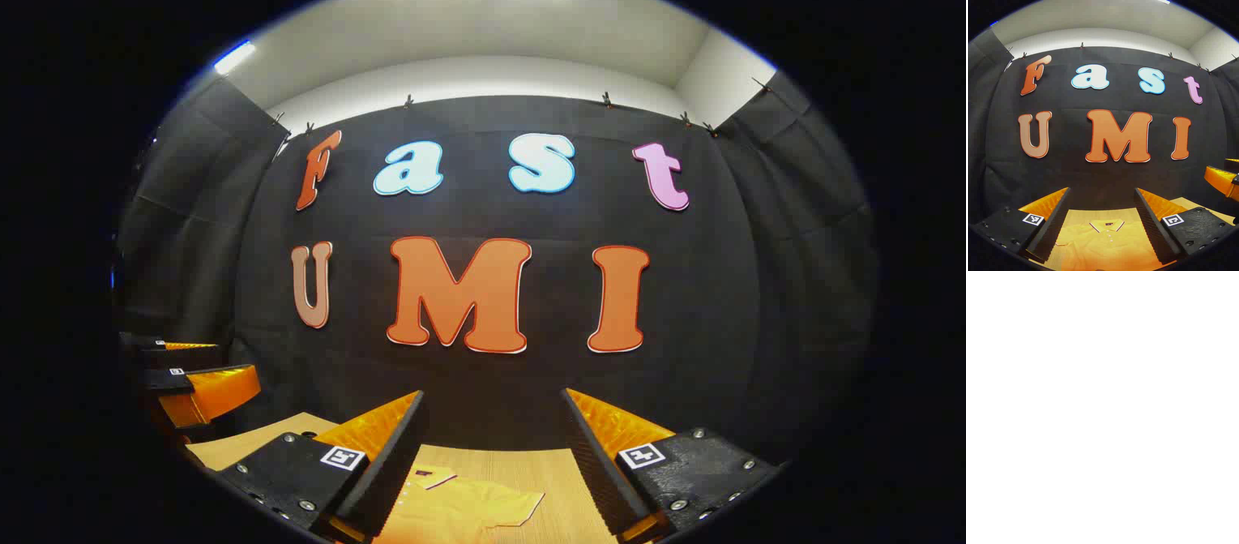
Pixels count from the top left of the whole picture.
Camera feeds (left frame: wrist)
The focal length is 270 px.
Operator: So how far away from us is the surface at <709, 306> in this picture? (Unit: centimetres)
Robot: Approx. 57.2 centimetres
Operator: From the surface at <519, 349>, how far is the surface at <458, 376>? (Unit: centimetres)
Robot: Approx. 17.2 centimetres
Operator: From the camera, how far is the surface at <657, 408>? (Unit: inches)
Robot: Approx. 21.3 inches
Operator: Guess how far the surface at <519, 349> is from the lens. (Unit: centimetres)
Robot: Approx. 58.3 centimetres
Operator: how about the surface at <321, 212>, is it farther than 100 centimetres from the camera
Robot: No
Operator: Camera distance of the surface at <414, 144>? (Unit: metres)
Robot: Approx. 0.732 metres
